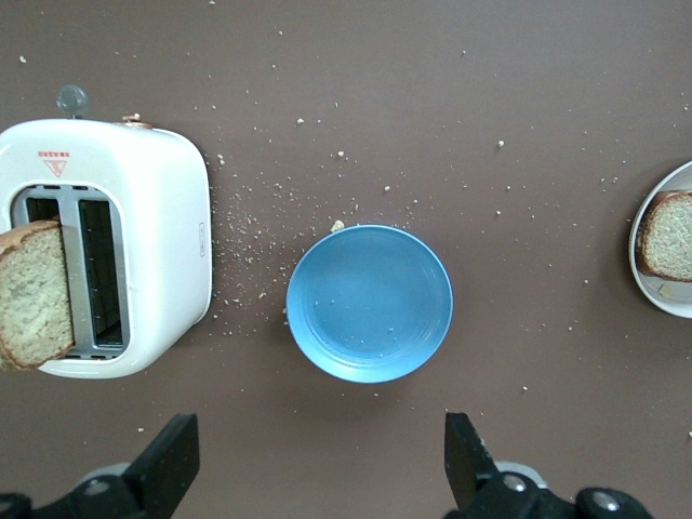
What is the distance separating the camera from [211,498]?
58.9 cm

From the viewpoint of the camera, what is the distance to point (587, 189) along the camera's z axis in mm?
494

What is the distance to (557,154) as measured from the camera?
48.4 cm

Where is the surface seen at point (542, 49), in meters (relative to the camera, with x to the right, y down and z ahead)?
(0.213, -0.237, 0.458)

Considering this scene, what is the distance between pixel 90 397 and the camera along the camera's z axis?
1.796 ft

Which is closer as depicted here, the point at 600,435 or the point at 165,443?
the point at 165,443

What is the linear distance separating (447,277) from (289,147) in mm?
235

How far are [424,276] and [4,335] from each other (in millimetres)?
394

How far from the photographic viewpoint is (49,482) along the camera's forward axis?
57.7 cm

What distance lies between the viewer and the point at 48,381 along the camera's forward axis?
0.54 meters

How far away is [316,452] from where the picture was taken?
22.55 inches

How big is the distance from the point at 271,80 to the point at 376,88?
11.7cm

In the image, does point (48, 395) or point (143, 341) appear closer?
point (143, 341)

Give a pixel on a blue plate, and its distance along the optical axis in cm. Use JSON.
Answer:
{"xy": [371, 303], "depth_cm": 51.8}

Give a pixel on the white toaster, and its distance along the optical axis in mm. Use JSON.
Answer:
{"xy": [151, 215], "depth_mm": 349}

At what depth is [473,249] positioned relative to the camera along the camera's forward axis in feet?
1.67

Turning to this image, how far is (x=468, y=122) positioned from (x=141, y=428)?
0.57 meters

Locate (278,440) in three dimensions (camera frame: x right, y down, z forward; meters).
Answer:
(-0.097, 0.240, 0.567)

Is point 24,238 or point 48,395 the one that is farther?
point 48,395
